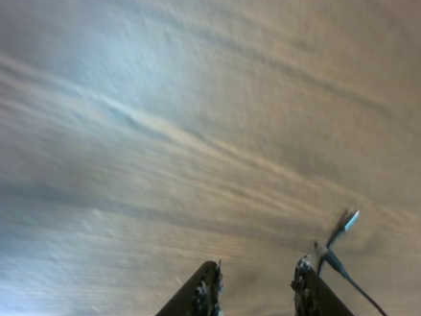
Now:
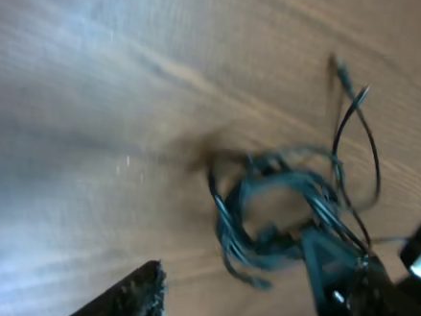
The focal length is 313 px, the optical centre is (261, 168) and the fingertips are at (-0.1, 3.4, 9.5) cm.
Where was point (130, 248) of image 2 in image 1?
[99, 307]
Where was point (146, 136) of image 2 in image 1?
[116, 189]
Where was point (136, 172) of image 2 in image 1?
[109, 227]
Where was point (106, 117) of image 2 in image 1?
[75, 170]
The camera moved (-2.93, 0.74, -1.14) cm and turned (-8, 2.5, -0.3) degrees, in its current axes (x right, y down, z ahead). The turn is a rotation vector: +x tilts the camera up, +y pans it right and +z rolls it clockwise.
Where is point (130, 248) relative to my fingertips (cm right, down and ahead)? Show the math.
In image 1: (99, 307)
Lens distortion: small
Corrected for the turn = (99, 307) rotated by (8, -2.5, 0.3) degrees = (89, 259)
Parallax in x = 89 - 130 = -41 px
Pixels from centre = 89 - 261 = -172 px
Depth = (focal length * move right - pixels from centre * move ahead) / parallax = (313 * (-2.93) - (-172) * (-1.14)) / (-41) = (-917.09 - 196.08) / (-41) = -1113.17 / (-41) = 27.2 cm
Right of the camera = (x - centre x) * depth / focal length = (130 - 261) * 27.2 / 313 = -11.4 cm
Down from the camera = (y - centre y) * depth / focal length = (248 - 168) * 27.2 / 313 = 7.0 cm
Offset = (right, down, depth) - fingertips = (-11.4, 7.0, 27.2) - (-0.1, 3.4, 9.5) = (-11.3, 3.6, 17.7) cm
Would closing now pinch that exact spot? no
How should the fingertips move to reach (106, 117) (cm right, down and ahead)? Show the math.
In image 1: (75, 170)
Lens distortion: small
Corrected for the turn = (75, 170) rotated by (8, -2.5, 0.3) degrees = (54, 124)
Parallax in x = 54 - 106 = -52 px
Pixels from centre = 54 - 261 = -207 px
Depth = (focal length * move right - pixels from centre * move ahead) / parallax = (313 * (-2.93) - (-207) * (-1.14)) / (-52) = (-917.09 - 235.98) / (-52) = -1153.07 / (-52) = 22.2 cm
Right of the camera = (x - centre x) * depth / focal length = (106 - 261) * 22.2 / 313 = -11.0 cm
Down from the camera = (y - centre y) * depth / focal length = (117 - 168) * 22.2 / 313 = -3.6 cm
Offset = (right, down, depth) - fingertips = (-11.0, -3.6, 22.2) - (-0.1, 3.4, 9.5) = (-10.9, -7.0, 12.7) cm
Would closing now pinch that exact spot? no
